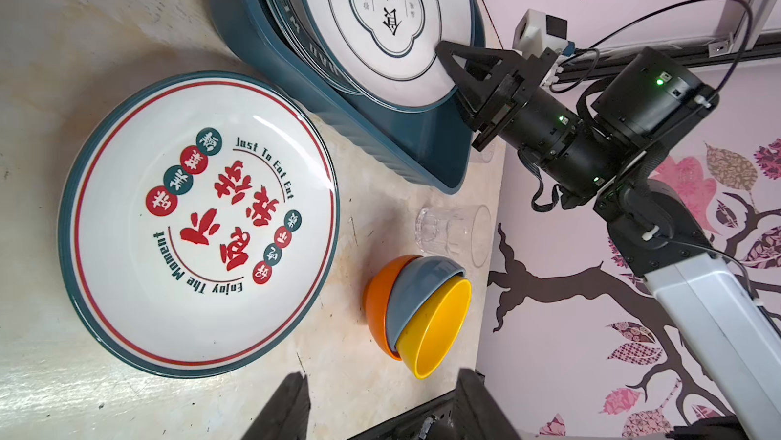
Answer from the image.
How far to the left or right of where the gripper is pointing is the white plate near (188, 292)? In cm, please. A rough figure will do. Digits only. Count left as positive.
Answer: +13
Give the distance from the end effector fingertips to the blue bowl near (423, 276). In cm, please. A rough figure will do. Digits only.
Answer: 25
Determine the axial distance between the fingertips and the white plate near (188, 292). In cm, please. A rough figure will do. Digits only.
Answer: 12
